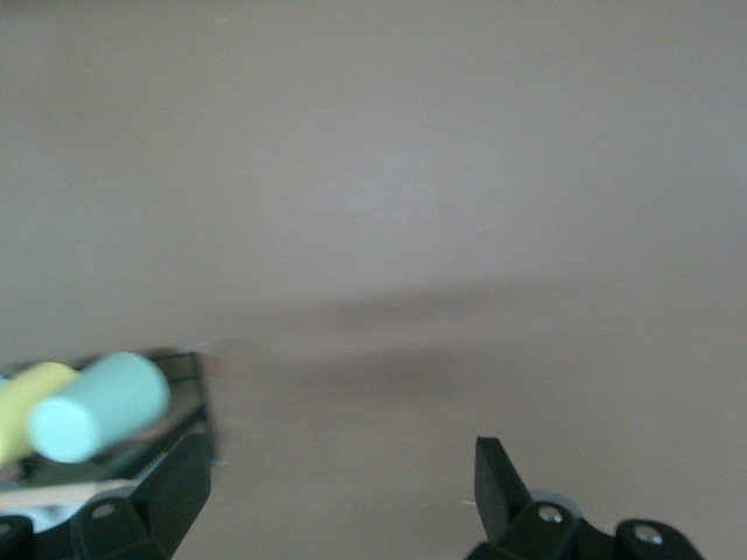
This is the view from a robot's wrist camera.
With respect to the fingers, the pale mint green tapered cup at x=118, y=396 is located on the left.
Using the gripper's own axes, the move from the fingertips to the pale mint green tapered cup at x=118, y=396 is 20.4 cm left, 6.1 cm down and 21.0 cm forward.
